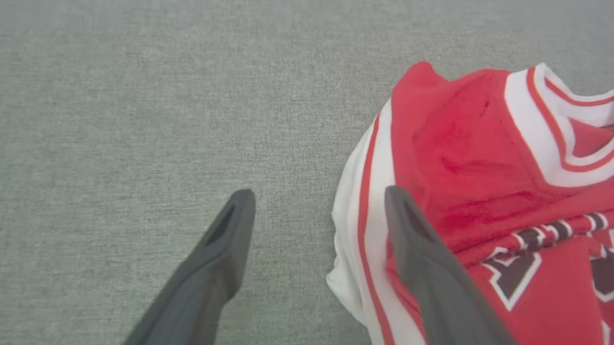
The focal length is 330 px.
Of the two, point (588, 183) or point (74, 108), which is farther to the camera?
point (74, 108)

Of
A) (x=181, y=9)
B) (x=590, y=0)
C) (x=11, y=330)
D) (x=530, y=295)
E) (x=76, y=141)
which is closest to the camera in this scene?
(x=530, y=295)

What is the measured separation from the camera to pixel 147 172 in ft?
0.55

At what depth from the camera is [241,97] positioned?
7.52 inches

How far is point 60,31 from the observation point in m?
0.21

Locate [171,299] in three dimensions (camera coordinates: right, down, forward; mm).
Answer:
(-27, 25, 67)

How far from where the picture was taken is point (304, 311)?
0.14 metres

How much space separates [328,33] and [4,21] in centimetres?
20.6

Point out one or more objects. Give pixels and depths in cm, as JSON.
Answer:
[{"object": "garment", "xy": [566, 224], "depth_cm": 13.5}]

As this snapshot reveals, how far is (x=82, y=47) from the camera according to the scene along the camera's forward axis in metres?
0.20

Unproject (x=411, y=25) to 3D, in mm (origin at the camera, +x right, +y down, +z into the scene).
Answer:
(75, -107, 230)

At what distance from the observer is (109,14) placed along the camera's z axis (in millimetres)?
218

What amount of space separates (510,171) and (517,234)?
2.8 centimetres

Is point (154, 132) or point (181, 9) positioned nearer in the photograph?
point (154, 132)

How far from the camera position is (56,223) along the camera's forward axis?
0.509 ft

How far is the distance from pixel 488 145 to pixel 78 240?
0.617ft

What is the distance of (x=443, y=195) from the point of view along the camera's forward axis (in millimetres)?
136
